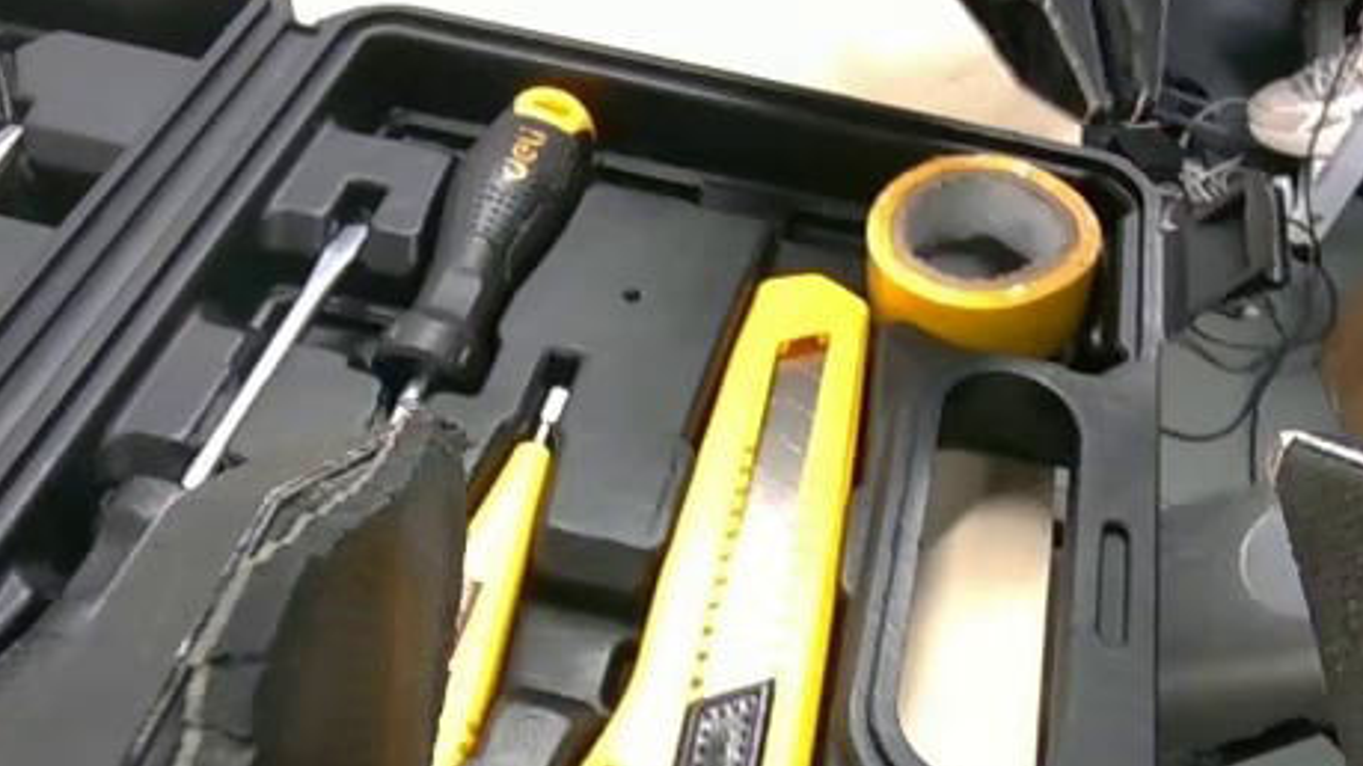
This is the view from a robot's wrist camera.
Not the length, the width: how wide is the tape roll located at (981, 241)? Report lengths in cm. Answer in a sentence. The real-world width of the tape roll located at (981, 241) is close to 4.5 centimetres.
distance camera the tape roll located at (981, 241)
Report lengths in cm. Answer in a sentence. The distance between the lens and the tape roll located at (981, 241) is 24.4 centimetres.
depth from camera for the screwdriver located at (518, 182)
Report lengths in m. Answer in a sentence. The screwdriver located at (518, 182) sits 0.236 metres from the camera.
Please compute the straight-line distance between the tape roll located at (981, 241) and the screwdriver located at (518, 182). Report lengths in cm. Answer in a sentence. The distance separating the tape roll located at (981, 241) and the screwdriver located at (518, 182) is roughly 9.6 centimetres.
